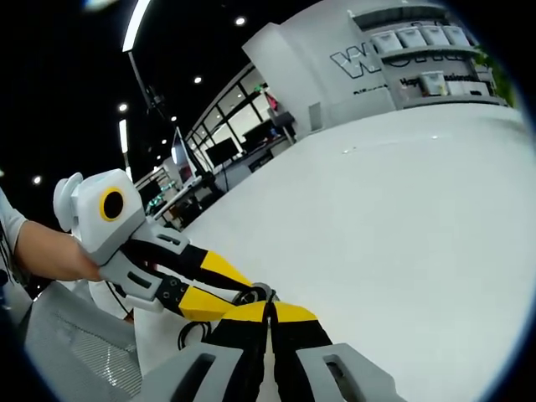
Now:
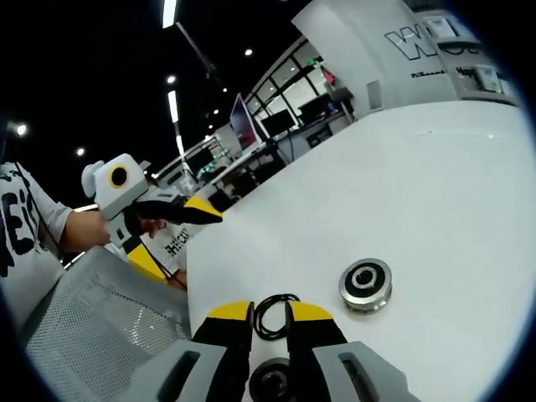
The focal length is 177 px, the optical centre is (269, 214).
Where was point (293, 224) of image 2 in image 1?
hidden
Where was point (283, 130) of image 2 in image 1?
[227, 158]
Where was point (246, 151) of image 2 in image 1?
[185, 184]
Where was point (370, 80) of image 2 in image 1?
[312, 103]
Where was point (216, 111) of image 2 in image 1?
[164, 141]
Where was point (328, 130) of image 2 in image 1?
[270, 155]
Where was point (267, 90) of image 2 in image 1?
[214, 119]
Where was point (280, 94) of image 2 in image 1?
[226, 122]
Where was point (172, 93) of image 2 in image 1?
[123, 122]
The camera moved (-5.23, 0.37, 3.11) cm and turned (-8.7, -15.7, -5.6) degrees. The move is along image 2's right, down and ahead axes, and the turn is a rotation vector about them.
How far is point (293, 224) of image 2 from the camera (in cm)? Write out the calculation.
Same point in image 1: hidden, so can't triangulate
Depth ≈ 26.9 cm
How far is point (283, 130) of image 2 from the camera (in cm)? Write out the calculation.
Same point in image 1: (227, 158)
Lens distortion: too large to triangulate
Depth ≈ 246.0 cm
